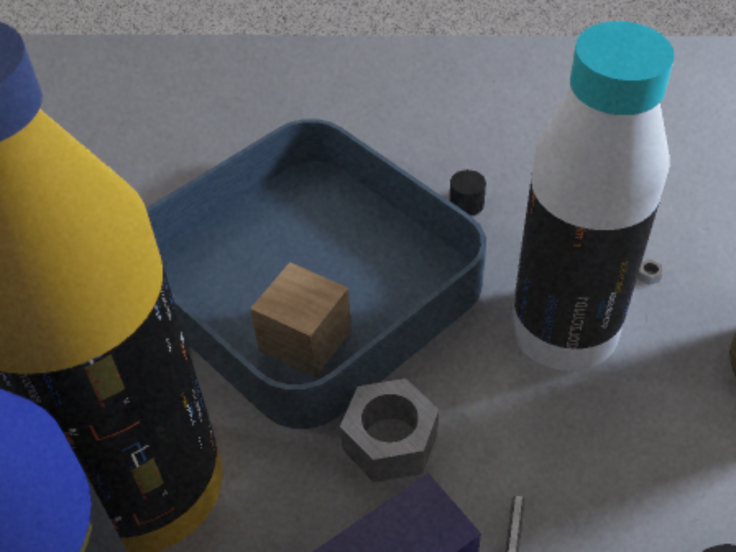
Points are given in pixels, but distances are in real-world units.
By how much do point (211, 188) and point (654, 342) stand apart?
203 mm

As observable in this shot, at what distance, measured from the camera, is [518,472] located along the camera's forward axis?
0.35m

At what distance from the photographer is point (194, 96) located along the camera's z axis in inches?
19.56

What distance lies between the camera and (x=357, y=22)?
6.724 ft

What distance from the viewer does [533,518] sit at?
1.099 feet

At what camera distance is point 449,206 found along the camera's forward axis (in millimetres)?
402

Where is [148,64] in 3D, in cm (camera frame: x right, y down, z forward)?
(-11.6, -11.2, 51.5)

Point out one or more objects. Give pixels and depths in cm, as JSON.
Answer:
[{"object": "nut", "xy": [381, 408], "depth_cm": 35.8}]

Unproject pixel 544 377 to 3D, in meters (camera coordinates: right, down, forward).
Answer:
(0.071, 0.041, 0.375)

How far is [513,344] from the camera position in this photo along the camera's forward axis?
38.6 centimetres

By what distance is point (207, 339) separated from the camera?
366 mm

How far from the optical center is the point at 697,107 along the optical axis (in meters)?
0.48
